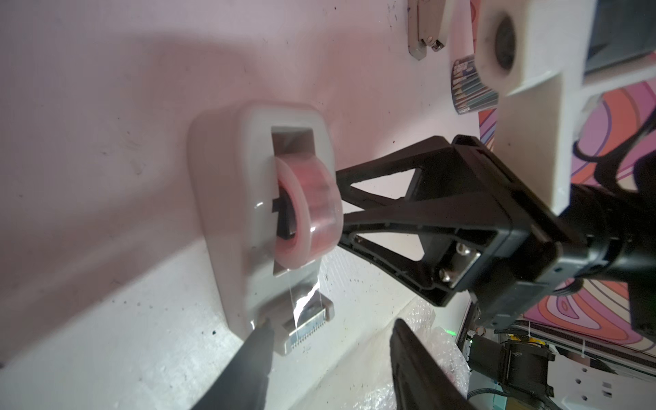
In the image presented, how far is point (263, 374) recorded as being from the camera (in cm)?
8.2

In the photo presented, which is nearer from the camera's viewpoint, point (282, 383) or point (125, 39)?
point (125, 39)

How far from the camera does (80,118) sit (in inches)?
3.29

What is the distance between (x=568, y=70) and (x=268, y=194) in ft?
0.384

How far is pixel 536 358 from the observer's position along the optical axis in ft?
1.237

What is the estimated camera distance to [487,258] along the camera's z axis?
10.6cm

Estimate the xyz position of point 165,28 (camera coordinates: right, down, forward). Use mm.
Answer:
(-71, -70, 99)

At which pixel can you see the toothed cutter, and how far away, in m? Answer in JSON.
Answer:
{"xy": [306, 331], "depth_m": 0.122}

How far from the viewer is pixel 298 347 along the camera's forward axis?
169 mm

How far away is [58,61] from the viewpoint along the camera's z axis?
79 mm

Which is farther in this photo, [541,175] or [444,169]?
[444,169]

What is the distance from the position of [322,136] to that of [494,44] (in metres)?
0.077

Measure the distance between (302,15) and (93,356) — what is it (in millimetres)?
198

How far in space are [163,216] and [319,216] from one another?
0.073 m

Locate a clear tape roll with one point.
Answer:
[311, 214]

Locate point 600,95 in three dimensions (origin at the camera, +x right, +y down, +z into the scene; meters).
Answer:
(0.108, -0.039, 0.090)

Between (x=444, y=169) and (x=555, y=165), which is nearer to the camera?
(x=555, y=165)

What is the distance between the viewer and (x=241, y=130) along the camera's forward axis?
3.37 inches

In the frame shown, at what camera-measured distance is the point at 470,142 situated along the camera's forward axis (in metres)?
0.154
